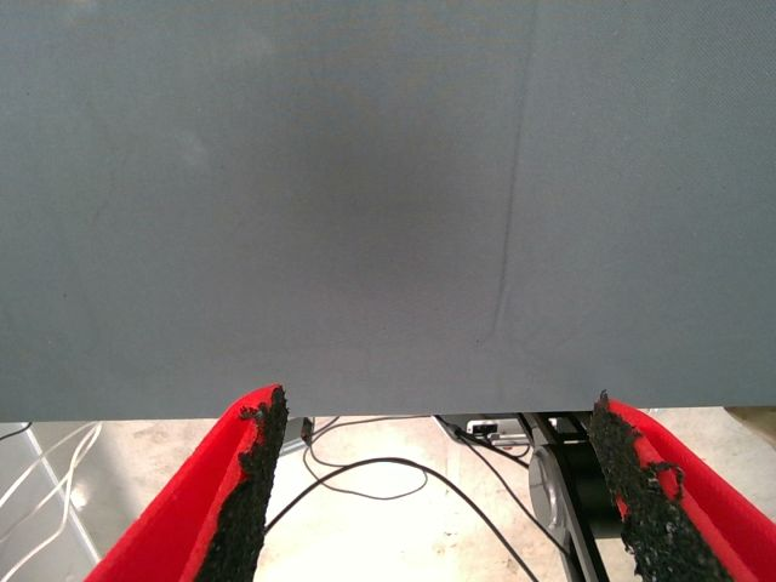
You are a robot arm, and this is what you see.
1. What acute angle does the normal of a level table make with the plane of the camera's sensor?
Approximately 61 deg.
